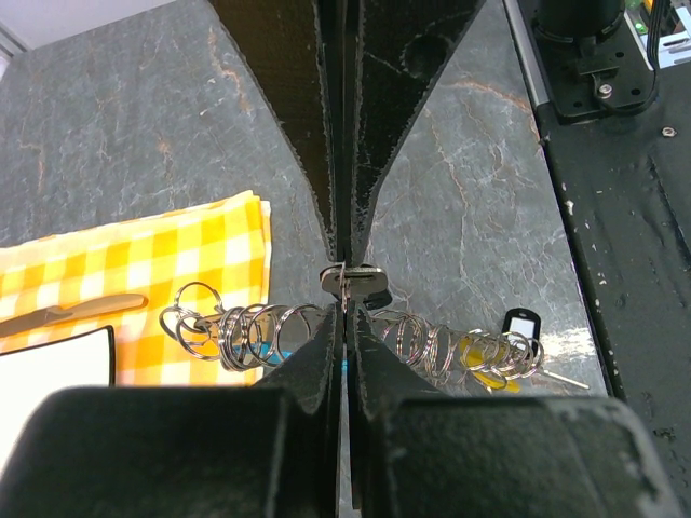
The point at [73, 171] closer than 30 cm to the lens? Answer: No.
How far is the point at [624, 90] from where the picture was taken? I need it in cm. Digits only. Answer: 31.4
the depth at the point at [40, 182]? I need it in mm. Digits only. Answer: 495
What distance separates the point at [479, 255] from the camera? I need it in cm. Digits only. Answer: 30.6
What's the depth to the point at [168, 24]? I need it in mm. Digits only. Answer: 560
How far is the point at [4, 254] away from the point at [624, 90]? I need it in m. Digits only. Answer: 0.606
